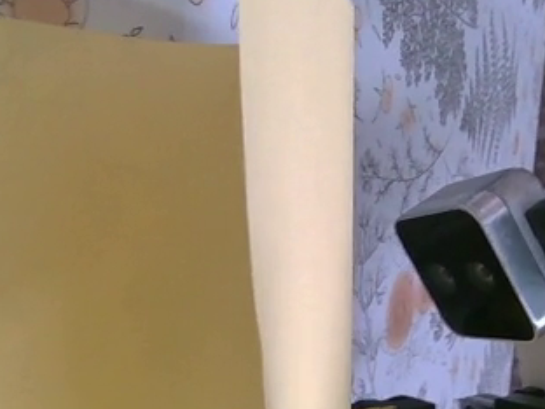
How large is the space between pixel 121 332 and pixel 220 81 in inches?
2.52

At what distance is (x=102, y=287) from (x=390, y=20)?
0.190 meters

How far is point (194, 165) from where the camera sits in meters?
0.155

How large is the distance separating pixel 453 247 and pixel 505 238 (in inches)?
0.63

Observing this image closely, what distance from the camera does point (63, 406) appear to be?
0.131 meters

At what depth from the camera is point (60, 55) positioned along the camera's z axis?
0.429 ft

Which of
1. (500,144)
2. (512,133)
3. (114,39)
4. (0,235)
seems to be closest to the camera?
(0,235)

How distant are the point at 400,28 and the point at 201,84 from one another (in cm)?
15.8

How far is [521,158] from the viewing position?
565 mm

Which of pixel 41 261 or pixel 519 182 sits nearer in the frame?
pixel 41 261

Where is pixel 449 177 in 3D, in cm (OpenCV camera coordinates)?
(9.9, -1.4, 38.3)

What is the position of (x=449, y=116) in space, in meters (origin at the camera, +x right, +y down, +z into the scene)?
(0.095, -0.046, 0.371)

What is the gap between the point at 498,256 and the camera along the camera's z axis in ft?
0.548

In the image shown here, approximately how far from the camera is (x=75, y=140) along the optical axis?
13.2 centimetres

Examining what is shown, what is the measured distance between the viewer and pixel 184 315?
0.498ft

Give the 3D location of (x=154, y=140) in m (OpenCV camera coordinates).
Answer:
(-0.025, -0.013, 0.148)

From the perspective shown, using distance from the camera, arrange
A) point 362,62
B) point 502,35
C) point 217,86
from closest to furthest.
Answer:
point 217,86, point 362,62, point 502,35

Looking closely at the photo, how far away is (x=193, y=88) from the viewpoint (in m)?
0.157

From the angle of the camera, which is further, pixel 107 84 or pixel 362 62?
pixel 362 62

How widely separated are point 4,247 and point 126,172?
0.031 meters

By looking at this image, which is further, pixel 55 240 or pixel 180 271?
pixel 180 271

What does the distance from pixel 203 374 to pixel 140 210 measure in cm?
4.1

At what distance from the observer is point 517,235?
0.168 meters
